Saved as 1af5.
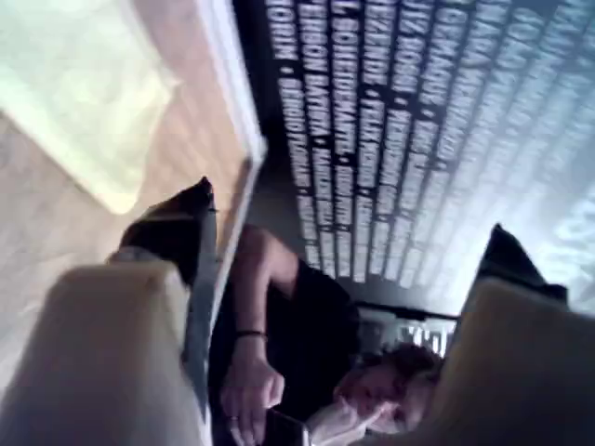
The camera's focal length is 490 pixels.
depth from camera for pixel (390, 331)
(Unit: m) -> 1.74m
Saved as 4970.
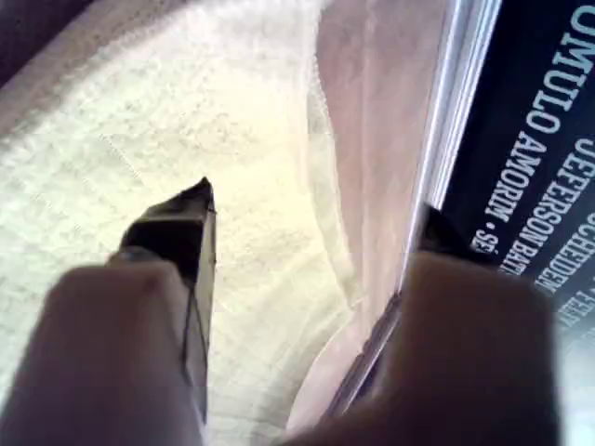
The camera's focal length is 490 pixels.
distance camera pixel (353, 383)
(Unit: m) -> 0.65m
